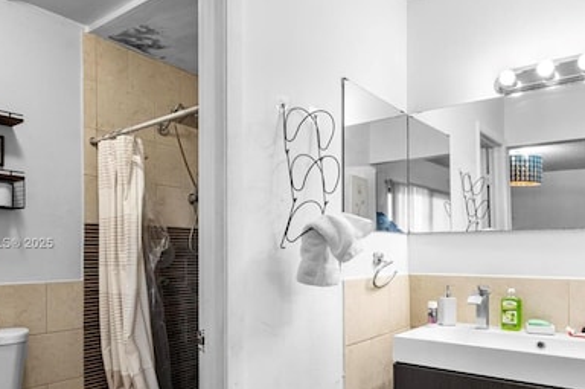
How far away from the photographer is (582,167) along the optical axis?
184 cm

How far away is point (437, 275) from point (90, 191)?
192 cm

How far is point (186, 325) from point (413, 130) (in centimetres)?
164

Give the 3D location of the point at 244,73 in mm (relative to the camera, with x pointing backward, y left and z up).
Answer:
(-1509, 137, 359)

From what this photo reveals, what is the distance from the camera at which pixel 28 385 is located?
2372mm

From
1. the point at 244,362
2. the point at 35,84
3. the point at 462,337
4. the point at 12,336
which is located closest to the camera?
the point at 244,362

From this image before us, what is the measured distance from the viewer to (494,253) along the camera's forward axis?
80.9 inches

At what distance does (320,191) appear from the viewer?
1.79 meters

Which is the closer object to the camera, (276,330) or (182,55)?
(276,330)

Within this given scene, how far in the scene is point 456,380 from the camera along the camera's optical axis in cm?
160

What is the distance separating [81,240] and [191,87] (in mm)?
1169

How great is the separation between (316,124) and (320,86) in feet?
0.52

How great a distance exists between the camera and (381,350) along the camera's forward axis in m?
2.04

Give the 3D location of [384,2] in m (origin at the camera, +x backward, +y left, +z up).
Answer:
(-2.29, -0.44, 0.89)

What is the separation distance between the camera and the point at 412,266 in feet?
7.57

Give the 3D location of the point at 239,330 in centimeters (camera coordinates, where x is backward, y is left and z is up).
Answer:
(-141, 15, -41)

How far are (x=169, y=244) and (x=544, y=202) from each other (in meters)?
2.00

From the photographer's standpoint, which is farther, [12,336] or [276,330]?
[12,336]

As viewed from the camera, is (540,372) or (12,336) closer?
(540,372)

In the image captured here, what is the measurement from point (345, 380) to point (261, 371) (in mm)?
501

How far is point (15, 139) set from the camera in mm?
2514

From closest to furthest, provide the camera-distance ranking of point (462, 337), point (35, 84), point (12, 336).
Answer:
point (462, 337) → point (12, 336) → point (35, 84)

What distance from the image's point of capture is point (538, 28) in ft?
6.70
